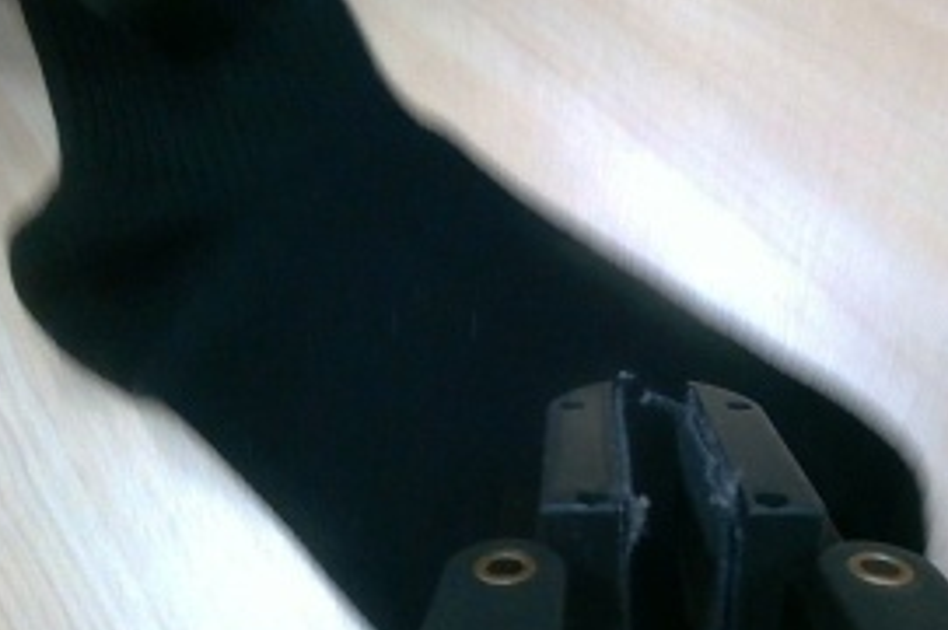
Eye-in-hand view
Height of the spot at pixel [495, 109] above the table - 0.000 m
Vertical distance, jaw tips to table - 0.019 m
